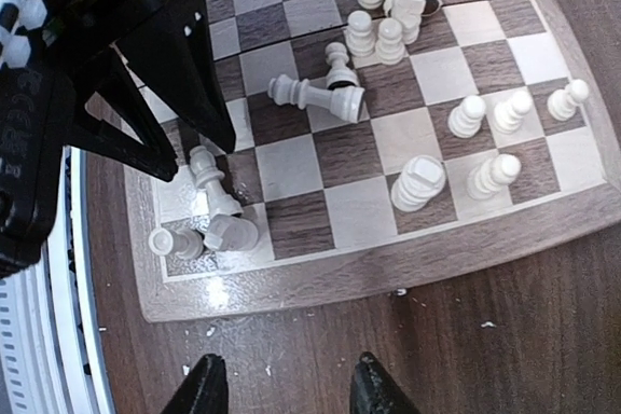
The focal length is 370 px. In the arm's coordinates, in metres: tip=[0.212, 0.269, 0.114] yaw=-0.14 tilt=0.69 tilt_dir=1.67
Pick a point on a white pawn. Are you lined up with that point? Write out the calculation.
White pawn: at (564, 101)
Spot straight below the gripper: (322, 319)
Offset right in the picture: about 0.135 m
Offset up in the picture: about 0.100 m
Picture right, in the arm's axes = (cos(yaw), sin(yaw)) = (cos(-0.14), sin(-0.14)) = (0.990, -0.140)
Picture up, in the arm's axes = (-sin(yaw), cos(yaw)) = (0.140, 0.990)
Move = offset right * picture right + offset up * picture up = 0.135 * (0.990, -0.140) + 0.100 * (0.140, 0.990) = (0.148, 0.080) m
Goal = tip + move = (0.212, 0.269) + (0.148, 0.080) = (0.360, 0.349) m
Length of the move = sqrt(0.148^2 + 0.080^2) = 0.168 m
Lined up (within 0.02 m)? 0.168 >= 0.02, so no
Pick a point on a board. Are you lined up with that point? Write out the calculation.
Board: at (311, 176)
Spot straight below the gripper: (322, 319)
Offset right in the picture: about -0.001 m
Offset up in the picture: about 0.074 m
Picture right, in the arm's axes = (cos(yaw), sin(yaw)) = (cos(-0.14), sin(-0.14)) = (0.990, -0.140)
Picture up, in the arm's axes = (-sin(yaw), cos(yaw)) = (0.140, 0.990)
Move = offset right * picture right + offset up * picture up = -0.001 * (0.990, -0.140) + 0.074 * (0.140, 0.990) = (0.009, 0.073) m
Goal = tip + move = (0.212, 0.269) + (0.009, 0.073) = (0.221, 0.342) m
Length of the move = sqrt(0.009^2 + 0.073^2) = 0.074 m
Lined up (within 0.02 m)? 0.074 >= 0.02, so no
